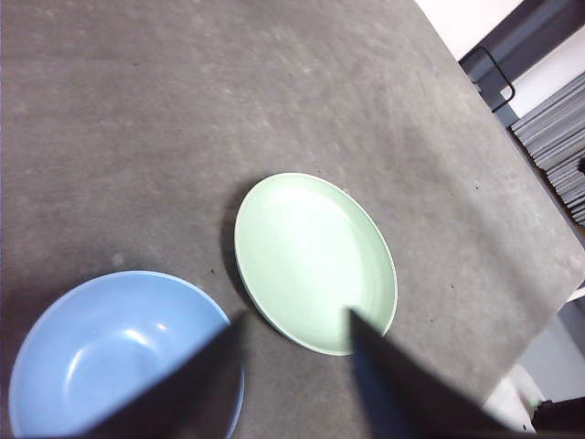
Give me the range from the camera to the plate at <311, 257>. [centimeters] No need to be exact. 44cm
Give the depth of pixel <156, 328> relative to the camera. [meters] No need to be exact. 0.31m
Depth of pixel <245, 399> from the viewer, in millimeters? 338mm
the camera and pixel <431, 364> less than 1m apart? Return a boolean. True
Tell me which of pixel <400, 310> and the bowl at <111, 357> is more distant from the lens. Pixel <400, 310>
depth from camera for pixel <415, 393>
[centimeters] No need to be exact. 8cm
